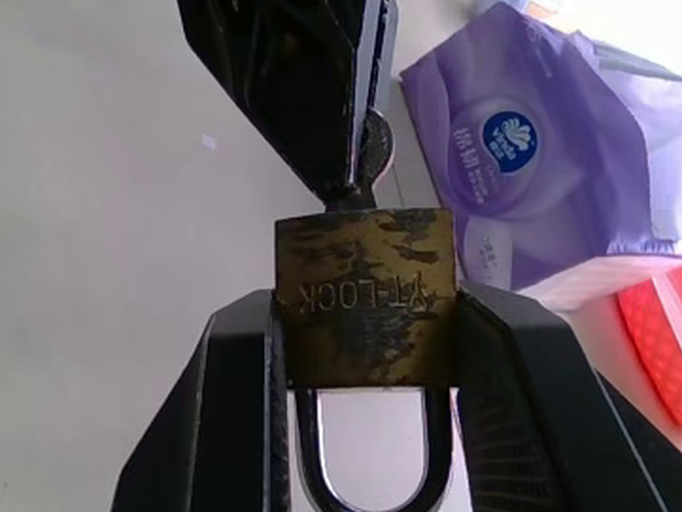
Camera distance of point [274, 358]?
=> Roughly 0.085 meters from the viewpoint.
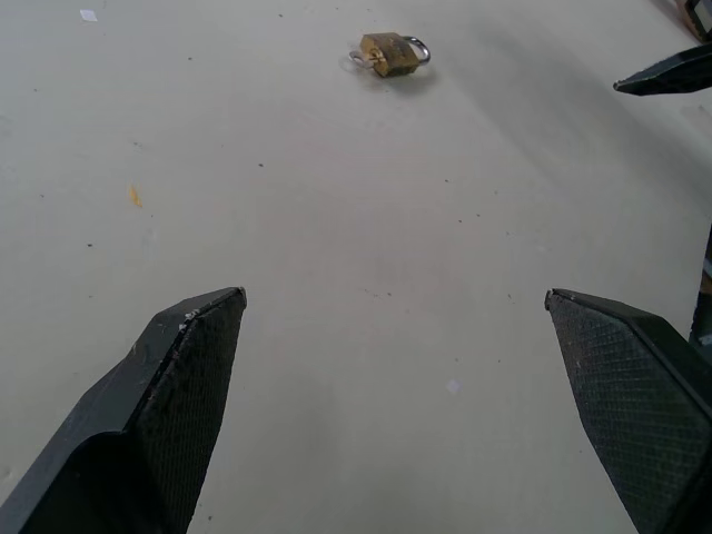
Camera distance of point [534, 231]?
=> Roughly 0.212 meters from the viewpoint.
